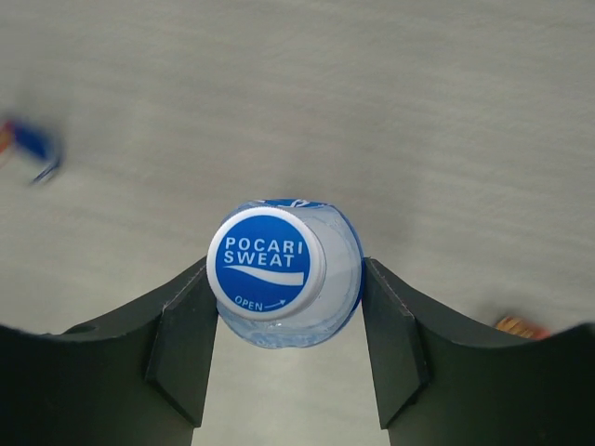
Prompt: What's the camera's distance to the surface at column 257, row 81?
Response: Approx. 32.6 cm.

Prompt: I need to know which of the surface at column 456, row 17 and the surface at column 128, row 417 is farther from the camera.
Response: The surface at column 456, row 17.

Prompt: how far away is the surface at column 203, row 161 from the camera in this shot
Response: Approx. 32.3 cm.

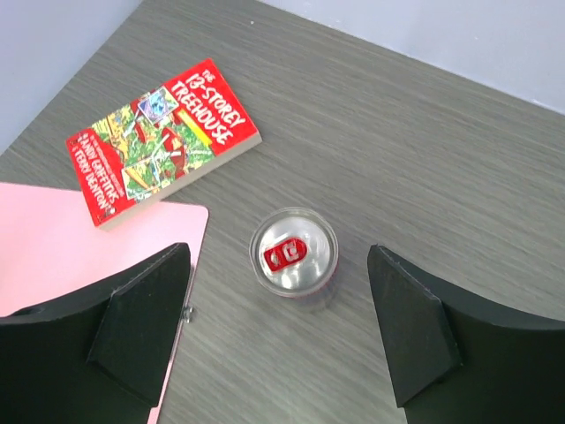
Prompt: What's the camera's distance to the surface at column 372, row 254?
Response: Approx. 14.5 cm.

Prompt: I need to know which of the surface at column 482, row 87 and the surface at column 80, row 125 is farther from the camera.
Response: The surface at column 80, row 125.

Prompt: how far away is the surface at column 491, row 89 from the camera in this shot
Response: Approx. 35.7 cm.

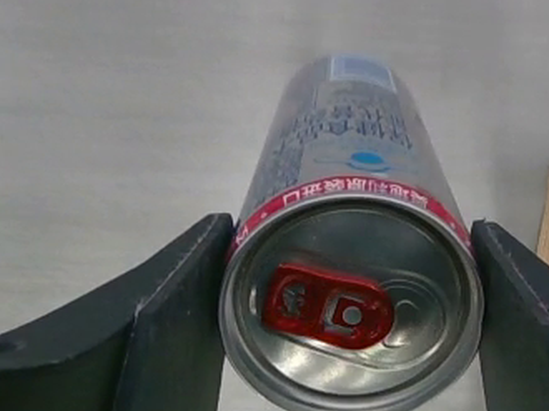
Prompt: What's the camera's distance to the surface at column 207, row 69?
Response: Approx. 38.2 cm.

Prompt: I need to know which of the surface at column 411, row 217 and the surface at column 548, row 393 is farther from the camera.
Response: The surface at column 411, row 217.

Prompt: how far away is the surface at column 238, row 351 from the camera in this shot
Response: Approx. 12.8 cm.

